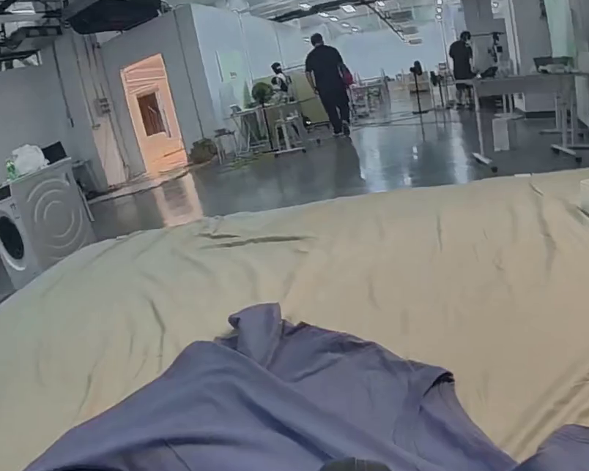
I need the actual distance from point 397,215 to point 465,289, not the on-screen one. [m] approx. 0.40 metres
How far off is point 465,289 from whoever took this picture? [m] approx. 0.58 metres
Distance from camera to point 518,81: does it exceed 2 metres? yep
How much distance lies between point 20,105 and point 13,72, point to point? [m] approx. 0.68 metres
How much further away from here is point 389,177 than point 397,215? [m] approx. 2.59 metres
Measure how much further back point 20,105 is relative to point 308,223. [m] approx. 5.37 metres
